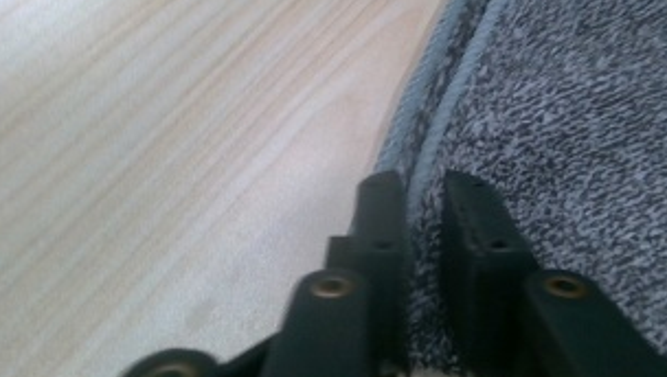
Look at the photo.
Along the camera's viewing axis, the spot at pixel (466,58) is 12.6 centimetres out.
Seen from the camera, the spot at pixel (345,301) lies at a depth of 6.7 centimetres.
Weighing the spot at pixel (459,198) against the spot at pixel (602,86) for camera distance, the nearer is the spot at pixel (459,198).
